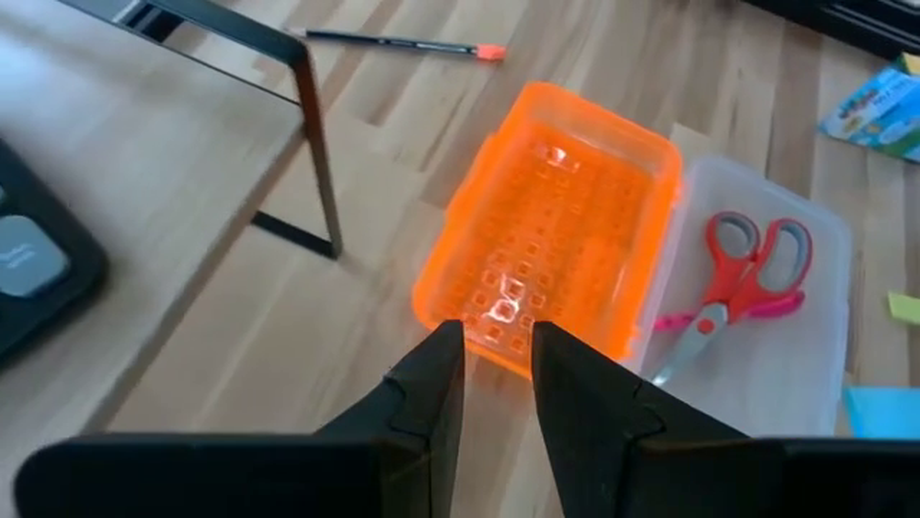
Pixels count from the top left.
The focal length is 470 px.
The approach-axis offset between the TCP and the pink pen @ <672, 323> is 0.196 m.
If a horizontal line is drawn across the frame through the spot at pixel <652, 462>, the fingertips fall above it.
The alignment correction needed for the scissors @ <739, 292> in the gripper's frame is 0.186 m to the right and 0.077 m down.
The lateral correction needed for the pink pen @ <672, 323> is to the right.
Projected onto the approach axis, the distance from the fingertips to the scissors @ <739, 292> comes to 0.207 m.
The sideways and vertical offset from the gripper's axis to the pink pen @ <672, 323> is 0.135 m to the right and 0.095 m down.
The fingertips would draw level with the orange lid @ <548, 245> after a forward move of 0.234 m.
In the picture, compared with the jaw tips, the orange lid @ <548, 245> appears higher.
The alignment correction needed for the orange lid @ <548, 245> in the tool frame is 0.052 m to the right and 0.050 m down.
